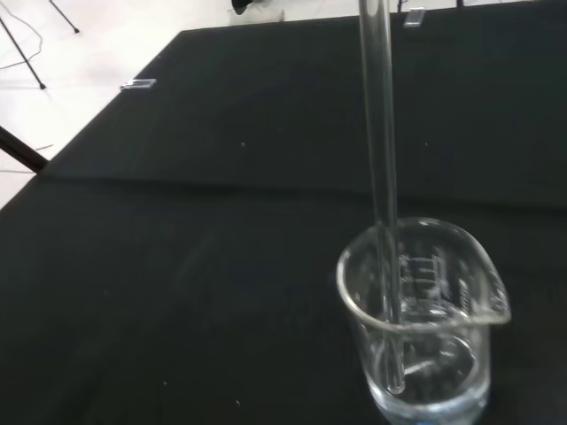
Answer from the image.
range to the surface at [504, 104]: 48.3 centimetres.
camera depth of the surface at [73, 325]: 40.5 centimetres.
nearest to cam (the surface at [6, 32]|the surface at [375, 242]): The surface at [375, 242].
the surface at [3, 37] minus the surface at [55, 259] depth: 303.1 centimetres.
viewer distance to the surface at [491, 357]: 31.0 centimetres.
